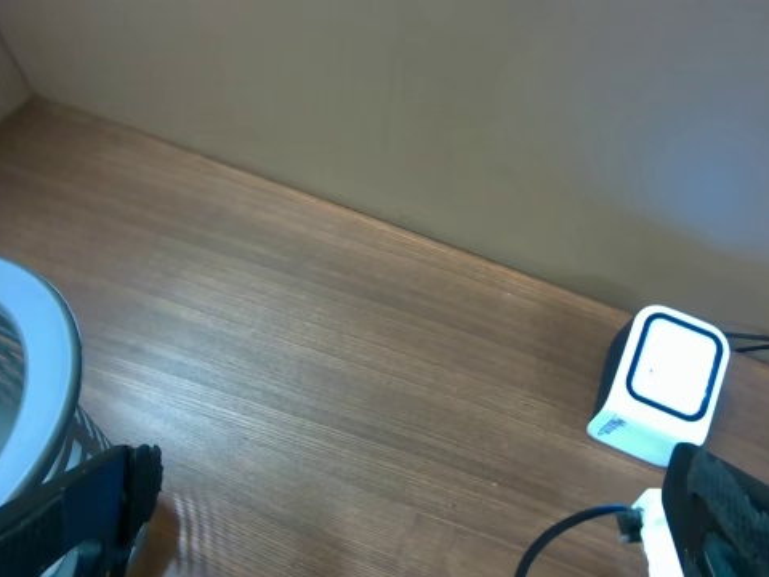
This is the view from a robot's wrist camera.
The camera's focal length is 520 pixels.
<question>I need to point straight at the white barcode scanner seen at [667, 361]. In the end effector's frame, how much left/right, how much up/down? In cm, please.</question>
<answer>23.5 cm right and 19.0 cm down.</answer>
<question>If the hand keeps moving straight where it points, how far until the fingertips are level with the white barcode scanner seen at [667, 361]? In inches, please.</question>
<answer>12.5 in.</answer>
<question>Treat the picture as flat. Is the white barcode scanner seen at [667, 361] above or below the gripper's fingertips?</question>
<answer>Above.</answer>
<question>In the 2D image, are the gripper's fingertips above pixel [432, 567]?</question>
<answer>Yes.</answer>
